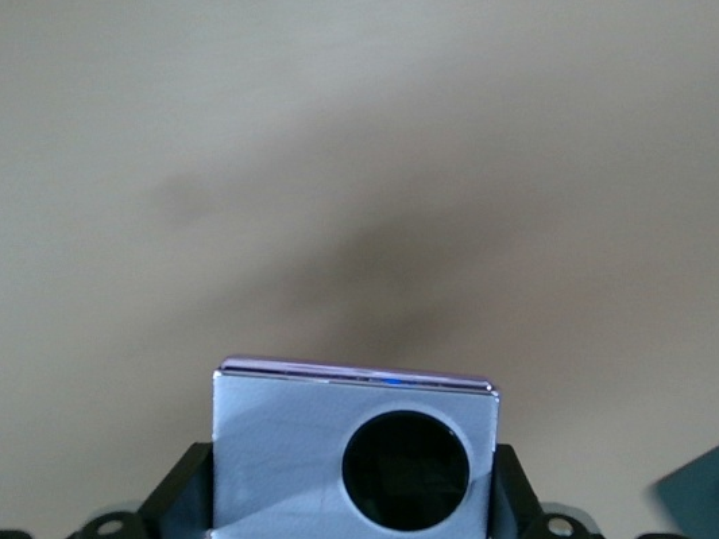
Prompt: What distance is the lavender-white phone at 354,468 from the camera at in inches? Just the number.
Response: 5.2

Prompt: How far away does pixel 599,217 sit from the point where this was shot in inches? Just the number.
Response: 13.1

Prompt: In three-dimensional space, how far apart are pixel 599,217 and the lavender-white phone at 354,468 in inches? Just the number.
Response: 10.6

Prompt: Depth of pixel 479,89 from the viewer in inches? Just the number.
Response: 12.1

